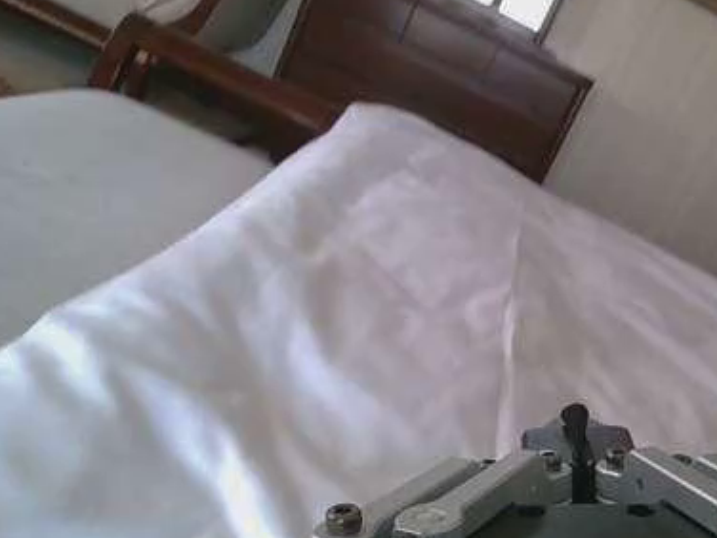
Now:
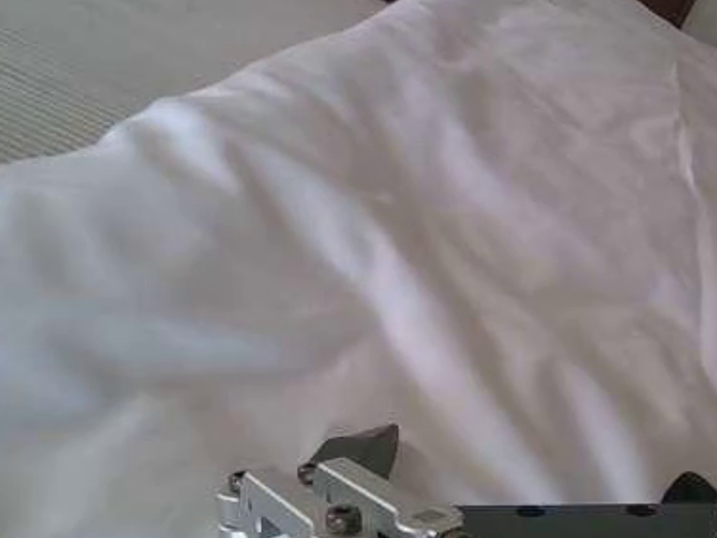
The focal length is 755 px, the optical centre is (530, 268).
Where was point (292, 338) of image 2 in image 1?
[153, 532]
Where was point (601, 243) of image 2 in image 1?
[417, 422]
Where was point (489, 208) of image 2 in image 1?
[325, 398]
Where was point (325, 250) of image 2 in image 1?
[183, 455]
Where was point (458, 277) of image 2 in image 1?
[291, 466]
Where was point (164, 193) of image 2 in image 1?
[56, 418]
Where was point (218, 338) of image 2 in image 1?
[96, 537]
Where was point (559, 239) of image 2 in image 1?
[382, 422]
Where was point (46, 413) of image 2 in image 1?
out of view
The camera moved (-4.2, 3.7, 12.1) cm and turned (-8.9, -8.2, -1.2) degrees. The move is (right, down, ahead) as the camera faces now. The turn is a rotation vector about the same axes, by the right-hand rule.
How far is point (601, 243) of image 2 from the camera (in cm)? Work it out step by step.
Same point in image 1: (417, 422)
Lens distortion: small
With the camera's turn undone = (417, 422) rotated by (8.9, 8.2, 1.2) degrees = (525, 300)
Disparity in x = 525 - 601 = -76 px
Pixels from centre = 525 - 530 = -5 px
Depth = (focal length * move right - pixels from centre * move ahead) / disparity = (755 * (-4.2) - (-5) * 12.1) / (-76) = (-3171 - (-60.5)) / (-76) = -3110.5 / (-76) = 40.9 cm
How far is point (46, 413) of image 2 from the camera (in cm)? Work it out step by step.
Same point in image 1: out of view, so can't triangulate
Depth: about 18.4 cm
